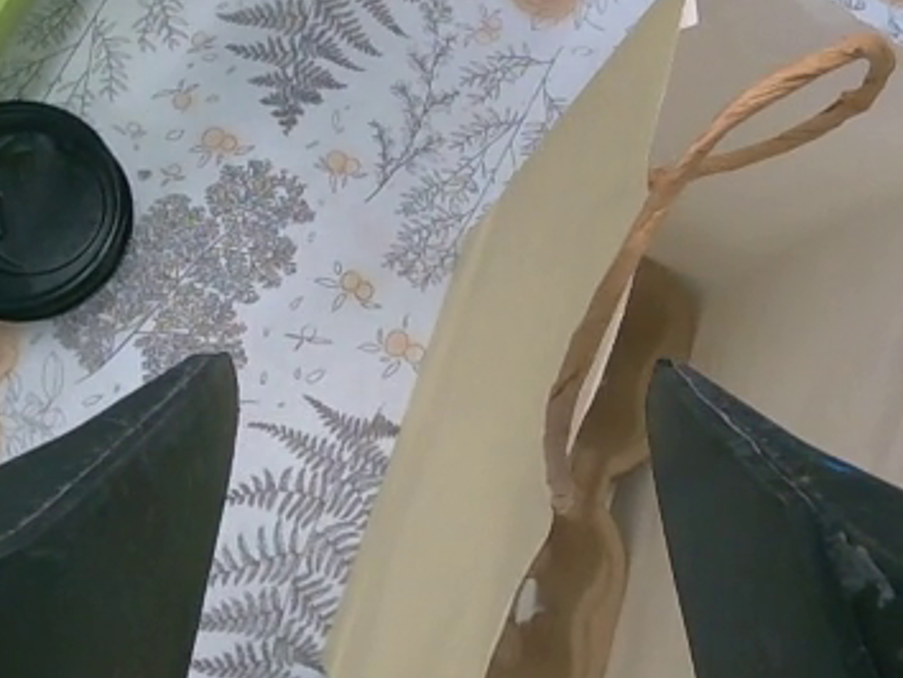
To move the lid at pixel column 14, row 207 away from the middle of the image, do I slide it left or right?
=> Left
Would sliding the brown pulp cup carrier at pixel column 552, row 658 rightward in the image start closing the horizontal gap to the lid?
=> No
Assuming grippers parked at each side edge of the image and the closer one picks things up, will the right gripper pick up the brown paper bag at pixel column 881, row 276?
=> Yes
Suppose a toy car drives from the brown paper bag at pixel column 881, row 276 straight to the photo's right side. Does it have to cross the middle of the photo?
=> No
